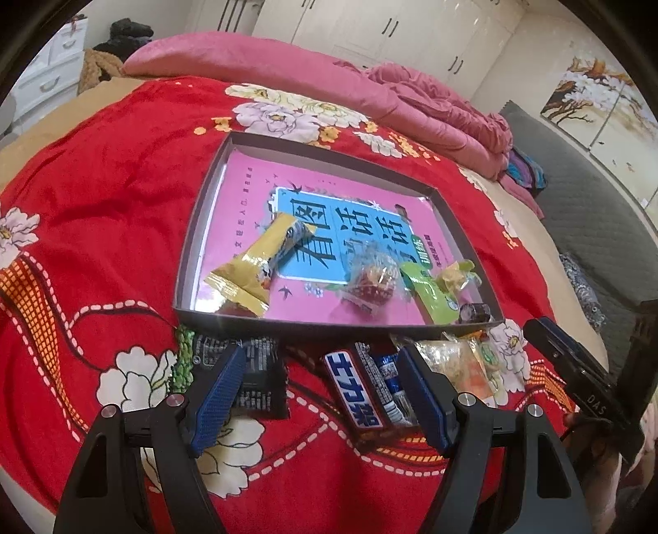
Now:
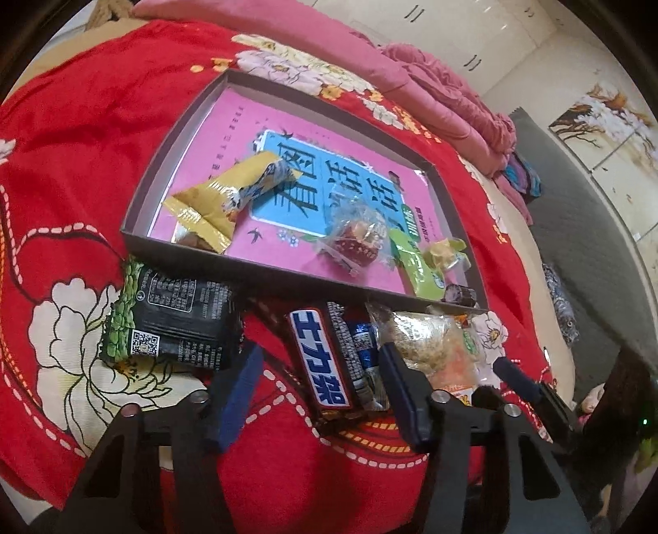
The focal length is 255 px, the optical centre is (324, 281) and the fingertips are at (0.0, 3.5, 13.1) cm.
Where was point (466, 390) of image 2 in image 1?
[487, 398]
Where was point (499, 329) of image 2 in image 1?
[518, 335]
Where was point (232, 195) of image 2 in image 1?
[263, 266]
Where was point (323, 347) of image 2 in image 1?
[356, 381]
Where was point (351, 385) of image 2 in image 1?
[383, 409]
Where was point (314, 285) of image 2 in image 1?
[342, 331]
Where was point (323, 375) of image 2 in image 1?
[357, 403]
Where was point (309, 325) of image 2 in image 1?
[342, 364]
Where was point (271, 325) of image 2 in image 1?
[310, 368]
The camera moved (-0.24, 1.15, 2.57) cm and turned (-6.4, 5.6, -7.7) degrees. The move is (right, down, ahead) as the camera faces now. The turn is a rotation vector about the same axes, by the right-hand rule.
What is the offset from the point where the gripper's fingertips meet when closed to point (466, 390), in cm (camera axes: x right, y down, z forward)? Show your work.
In image 1: (487, 398)
Lens distortion: too large to triangulate
Estimated depth: about 15.2 cm
Right of the camera: about 10.4 cm
Down from the camera: about 7.9 cm
From the fingertips = (right, down, depth) - fingertips = (10.4, 7.9, 15.2) - (0.0, 3.5, 13.1) = (10.4, 4.4, 2.1) cm
If I closed now, would that point be between the fingertips? no
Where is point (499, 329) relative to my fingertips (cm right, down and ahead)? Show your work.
In image 1: (518, 335)
Lens distortion: too large to triangulate
Estimated depth: about 24.8 cm
Right of the camera: about 21.0 cm
Down from the camera: about 5.7 cm
From the fingertips = (right, down, depth) - fingertips = (21.0, 5.7, 24.8) - (0.0, 3.5, 13.1) = (21.0, 2.2, 11.7) cm
If I closed now, would that point be between the fingertips? no
